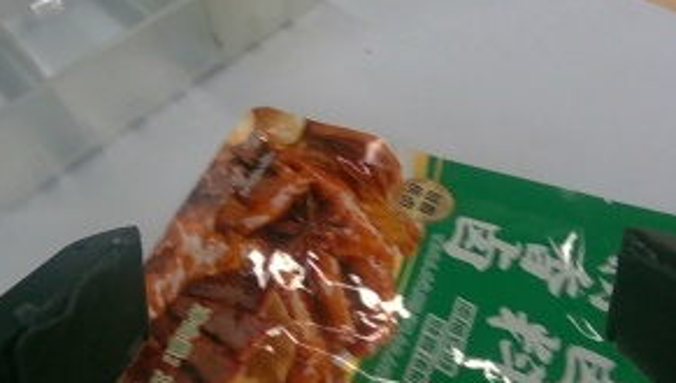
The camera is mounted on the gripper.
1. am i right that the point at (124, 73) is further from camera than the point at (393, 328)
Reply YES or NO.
YES
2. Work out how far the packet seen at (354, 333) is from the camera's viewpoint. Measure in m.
0.170
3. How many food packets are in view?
One
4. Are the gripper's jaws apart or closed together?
The gripper's jaws are apart.
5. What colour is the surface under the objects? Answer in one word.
White
